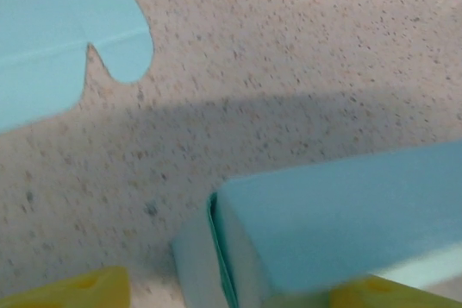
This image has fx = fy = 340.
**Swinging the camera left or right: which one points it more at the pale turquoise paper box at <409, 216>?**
right

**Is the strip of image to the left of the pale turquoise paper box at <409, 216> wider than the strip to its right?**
yes

